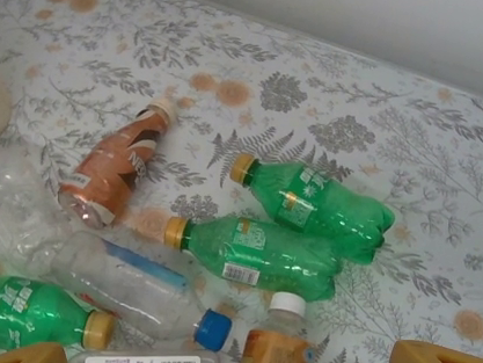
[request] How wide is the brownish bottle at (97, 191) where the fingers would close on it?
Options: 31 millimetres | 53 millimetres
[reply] 53 millimetres
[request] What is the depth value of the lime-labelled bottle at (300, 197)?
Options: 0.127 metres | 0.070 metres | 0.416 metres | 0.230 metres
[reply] 0.416 metres
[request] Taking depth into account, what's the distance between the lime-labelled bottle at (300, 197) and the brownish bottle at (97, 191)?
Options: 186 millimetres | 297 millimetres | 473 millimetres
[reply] 186 millimetres
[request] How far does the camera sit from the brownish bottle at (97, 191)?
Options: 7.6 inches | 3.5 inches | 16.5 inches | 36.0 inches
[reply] 16.5 inches
